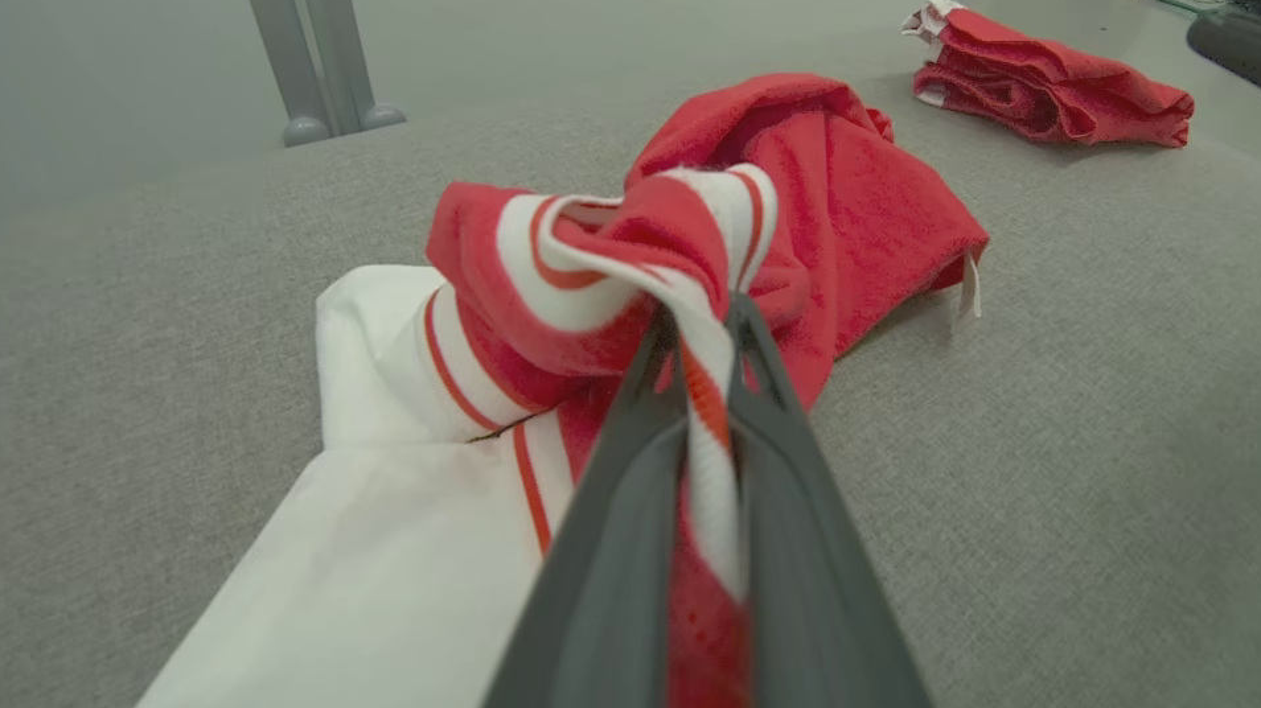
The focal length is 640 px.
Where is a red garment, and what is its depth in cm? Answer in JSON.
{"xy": [1064, 95], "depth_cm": 37.8}
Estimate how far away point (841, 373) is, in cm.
24.1
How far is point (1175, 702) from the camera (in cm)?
17.5
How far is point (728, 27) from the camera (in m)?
0.83
